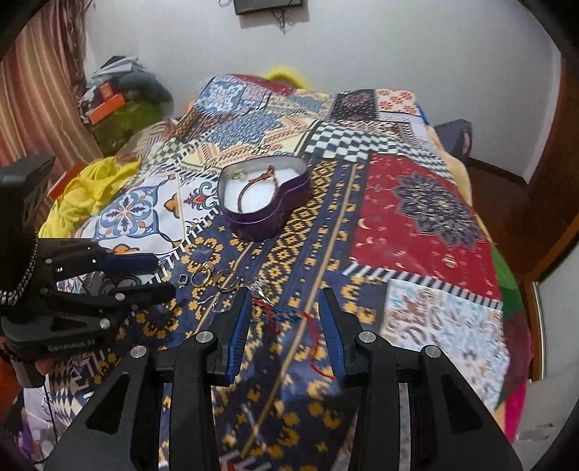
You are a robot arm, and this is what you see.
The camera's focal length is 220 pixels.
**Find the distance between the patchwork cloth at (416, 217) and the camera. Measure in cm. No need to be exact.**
From the lens, the patchwork cloth at (416, 217) is about 18 centimetres away.

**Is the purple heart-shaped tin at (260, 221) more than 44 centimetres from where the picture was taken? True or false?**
False

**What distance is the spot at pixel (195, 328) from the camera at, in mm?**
The camera is separated from the spot at pixel (195, 328) by 151 millimetres.

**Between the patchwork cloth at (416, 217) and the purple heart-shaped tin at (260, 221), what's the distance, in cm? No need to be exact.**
The segment joining the patchwork cloth at (416, 217) and the purple heart-shaped tin at (260, 221) has a length of 15 centimetres.

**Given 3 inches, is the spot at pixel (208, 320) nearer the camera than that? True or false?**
False

